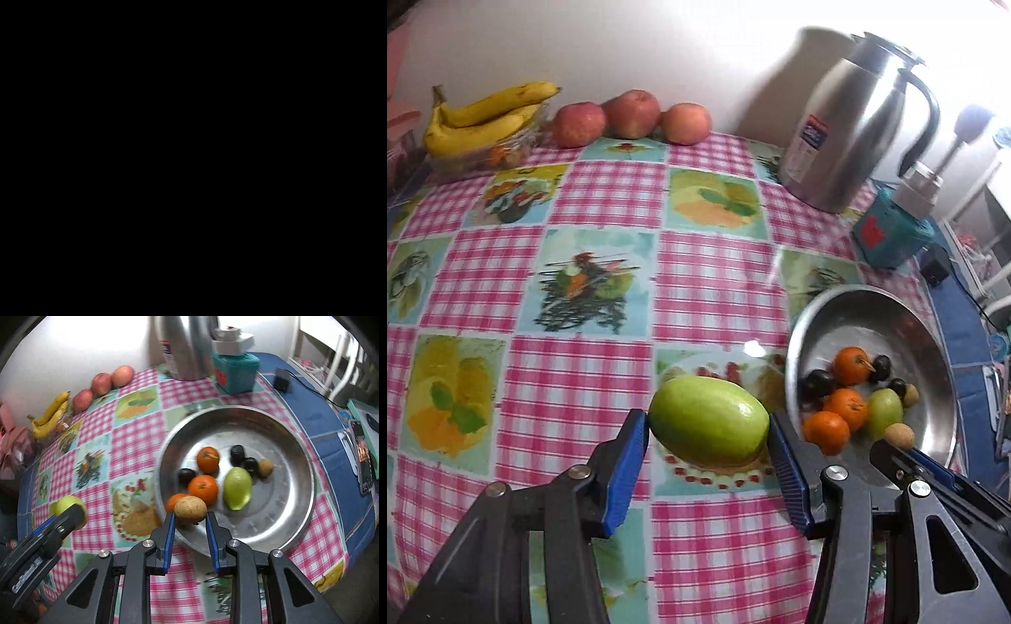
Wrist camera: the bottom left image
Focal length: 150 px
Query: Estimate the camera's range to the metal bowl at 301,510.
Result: 150 mm
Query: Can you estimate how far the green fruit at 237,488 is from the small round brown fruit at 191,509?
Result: 77 mm
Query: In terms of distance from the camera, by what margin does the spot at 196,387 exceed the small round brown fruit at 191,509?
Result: 170 mm
